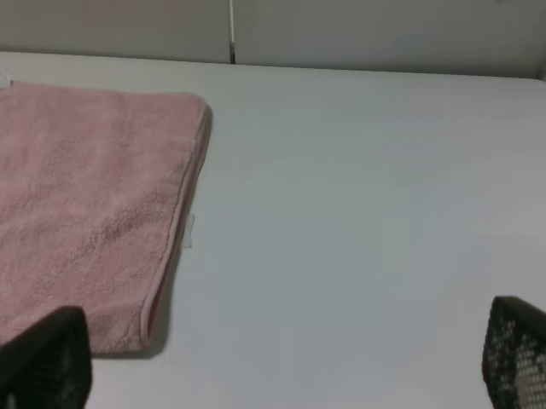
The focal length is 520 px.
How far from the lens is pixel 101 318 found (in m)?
0.397

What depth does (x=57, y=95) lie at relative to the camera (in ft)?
1.932

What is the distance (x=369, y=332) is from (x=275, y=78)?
371 mm

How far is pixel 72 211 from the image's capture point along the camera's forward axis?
47.4 centimetres

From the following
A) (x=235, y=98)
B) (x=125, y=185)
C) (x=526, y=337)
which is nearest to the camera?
(x=526, y=337)

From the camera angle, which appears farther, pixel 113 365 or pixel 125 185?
pixel 125 185

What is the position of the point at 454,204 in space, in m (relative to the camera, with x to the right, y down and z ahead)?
(0.178, -0.003, 0.520)

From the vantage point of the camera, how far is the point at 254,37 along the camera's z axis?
2.236 feet

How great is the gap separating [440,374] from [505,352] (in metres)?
0.319

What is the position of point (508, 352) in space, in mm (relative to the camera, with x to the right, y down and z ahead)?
(45, 28, 102)

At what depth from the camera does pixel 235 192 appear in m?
0.511

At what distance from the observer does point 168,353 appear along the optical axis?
396 millimetres

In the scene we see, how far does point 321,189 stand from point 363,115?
144 millimetres

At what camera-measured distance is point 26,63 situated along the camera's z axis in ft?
2.159

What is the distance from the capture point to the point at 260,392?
38.0 centimetres

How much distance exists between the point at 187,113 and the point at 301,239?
0.204 meters

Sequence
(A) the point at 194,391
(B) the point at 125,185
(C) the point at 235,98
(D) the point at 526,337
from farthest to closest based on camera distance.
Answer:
(C) the point at 235,98 → (B) the point at 125,185 → (A) the point at 194,391 → (D) the point at 526,337

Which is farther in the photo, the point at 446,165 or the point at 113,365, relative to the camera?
the point at 446,165

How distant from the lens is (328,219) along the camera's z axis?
0.498 metres

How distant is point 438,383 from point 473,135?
0.315 metres

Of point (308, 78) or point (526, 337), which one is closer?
point (526, 337)

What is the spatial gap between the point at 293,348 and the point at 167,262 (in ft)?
0.422

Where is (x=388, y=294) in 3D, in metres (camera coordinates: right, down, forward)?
(0.096, 0.074, 0.442)
